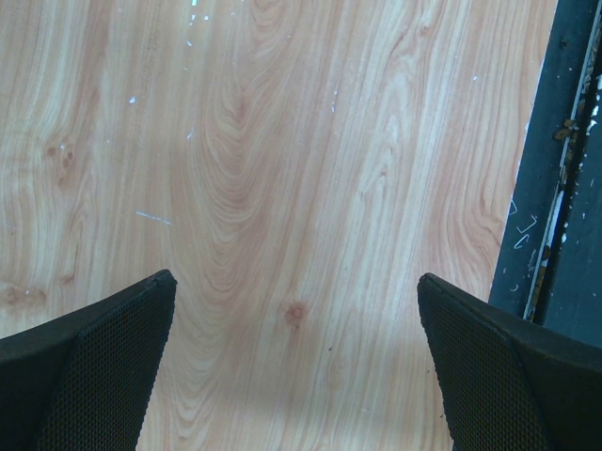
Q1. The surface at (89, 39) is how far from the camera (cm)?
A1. 23.9 centimeters.

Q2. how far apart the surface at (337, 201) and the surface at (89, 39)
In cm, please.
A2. 17.6 centimeters.

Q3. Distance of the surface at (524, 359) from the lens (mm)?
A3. 81 millimeters.

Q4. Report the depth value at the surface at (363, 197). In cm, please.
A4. 24.6 centimeters.

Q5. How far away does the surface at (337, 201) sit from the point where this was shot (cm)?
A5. 24.6 centimeters.

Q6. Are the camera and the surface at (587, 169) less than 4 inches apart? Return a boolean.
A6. False

